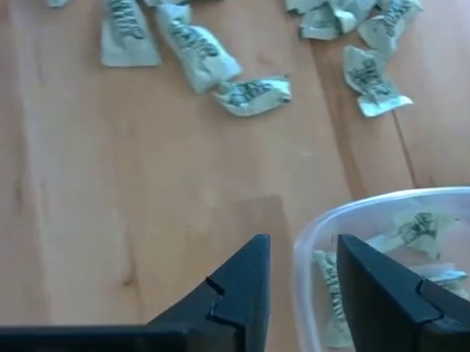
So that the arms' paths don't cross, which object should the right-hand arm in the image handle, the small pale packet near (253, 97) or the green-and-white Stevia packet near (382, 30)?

the green-and-white Stevia packet

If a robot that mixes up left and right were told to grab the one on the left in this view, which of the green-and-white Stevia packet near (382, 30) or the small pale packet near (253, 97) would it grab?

the green-and-white Stevia packet

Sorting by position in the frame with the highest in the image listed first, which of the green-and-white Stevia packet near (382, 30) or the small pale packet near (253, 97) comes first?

the green-and-white Stevia packet

